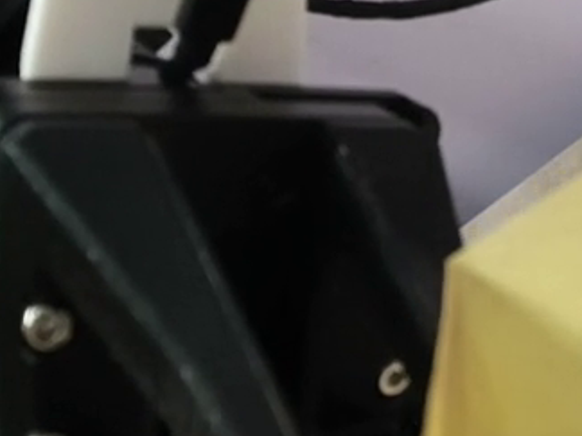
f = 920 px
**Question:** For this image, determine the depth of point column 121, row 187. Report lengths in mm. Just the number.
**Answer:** 118

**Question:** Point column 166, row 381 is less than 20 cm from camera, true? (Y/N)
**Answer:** Y

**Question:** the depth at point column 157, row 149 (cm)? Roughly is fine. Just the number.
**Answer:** 13

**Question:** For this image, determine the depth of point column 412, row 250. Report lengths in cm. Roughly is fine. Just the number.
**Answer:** 13

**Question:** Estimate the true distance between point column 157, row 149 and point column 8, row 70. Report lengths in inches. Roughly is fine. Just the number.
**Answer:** 4

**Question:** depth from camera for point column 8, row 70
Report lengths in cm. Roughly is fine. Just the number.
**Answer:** 21

